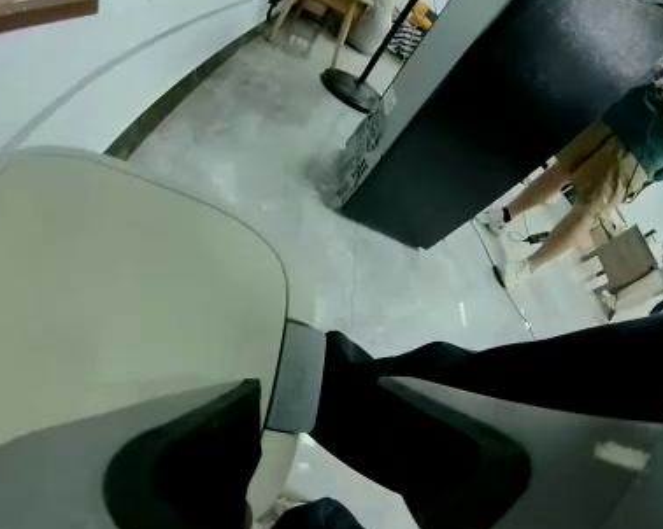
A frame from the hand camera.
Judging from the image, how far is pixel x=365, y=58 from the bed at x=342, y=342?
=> I can't see the bed here.
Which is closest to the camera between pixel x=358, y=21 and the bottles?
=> I can't tell, because I don't see any bottles.
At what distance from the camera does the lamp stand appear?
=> About 1321 mm from the camera.
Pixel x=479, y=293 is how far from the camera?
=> Roughly 1013 mm.
